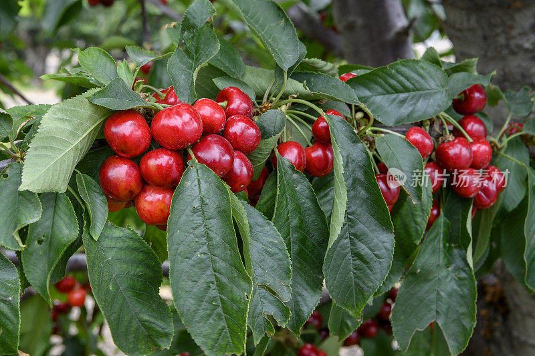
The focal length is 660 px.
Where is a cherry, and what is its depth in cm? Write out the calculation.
Position in the image: (176, 126)
Opposite edges: (152, 133), (202, 120)
Apparent size = √((202 - 152)² + (133 - 120)²) = 52 px
Actual size ≈ 2.3 cm
Depth = focal length × actual size / apparent size = 660 × 2.3 / 52 = 29.2 cm
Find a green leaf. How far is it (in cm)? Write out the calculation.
Position in the image: (300, 238)
Opposite edges: (285, 158), (299, 332)
Apparent size = √((299 - 285)² + (332 - 158)²) = 175 px
Actual size ≈ 8.5 cm
Depth = focal length × actual size / apparent size = 660 × 8.5 / 175 = 32.1 cm
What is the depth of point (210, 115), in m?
0.305
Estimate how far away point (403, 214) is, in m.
0.369
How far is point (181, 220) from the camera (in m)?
0.282
